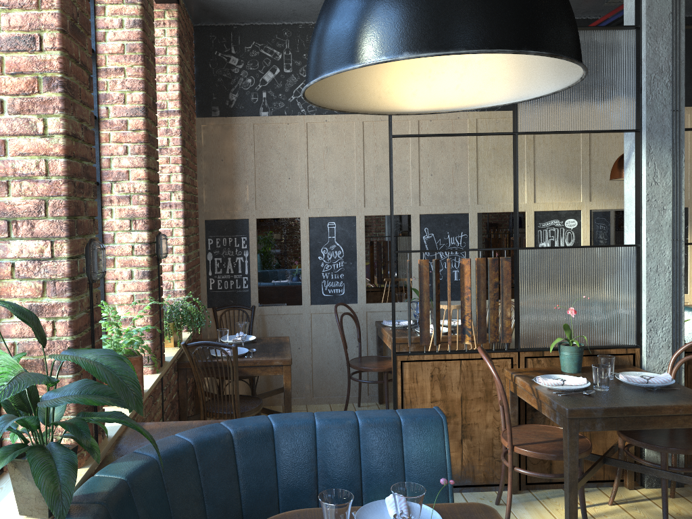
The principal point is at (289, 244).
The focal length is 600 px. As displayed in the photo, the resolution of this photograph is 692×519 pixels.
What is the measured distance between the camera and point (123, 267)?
3.14m

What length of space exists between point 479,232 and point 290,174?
173 cm

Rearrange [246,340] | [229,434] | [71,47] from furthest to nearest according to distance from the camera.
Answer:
[246,340]
[229,434]
[71,47]

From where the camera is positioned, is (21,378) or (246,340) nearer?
(21,378)

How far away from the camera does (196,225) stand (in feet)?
16.5

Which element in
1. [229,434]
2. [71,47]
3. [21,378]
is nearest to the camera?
[21,378]

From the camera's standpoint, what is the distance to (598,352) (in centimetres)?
348

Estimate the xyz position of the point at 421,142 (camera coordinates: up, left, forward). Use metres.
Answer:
(0.88, -1.14, 5.17)

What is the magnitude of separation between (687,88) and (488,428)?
3.79m

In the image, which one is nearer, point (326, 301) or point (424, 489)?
point (424, 489)

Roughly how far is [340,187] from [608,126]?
2.22m

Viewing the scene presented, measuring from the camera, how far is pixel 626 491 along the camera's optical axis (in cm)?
345

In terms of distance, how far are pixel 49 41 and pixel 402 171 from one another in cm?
371

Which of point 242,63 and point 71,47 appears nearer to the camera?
point 71,47

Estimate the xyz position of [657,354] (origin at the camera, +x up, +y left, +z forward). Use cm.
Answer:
(-64, -213, 345)

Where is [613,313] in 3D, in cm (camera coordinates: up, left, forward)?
(-41, -191, 350)

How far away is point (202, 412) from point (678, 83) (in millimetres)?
3390

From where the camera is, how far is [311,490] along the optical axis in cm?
230

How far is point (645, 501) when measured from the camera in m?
3.33

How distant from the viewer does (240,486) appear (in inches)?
88.3

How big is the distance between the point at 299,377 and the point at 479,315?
2169mm

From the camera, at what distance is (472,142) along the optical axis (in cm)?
517

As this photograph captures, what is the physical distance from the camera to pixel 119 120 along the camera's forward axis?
10.2 feet
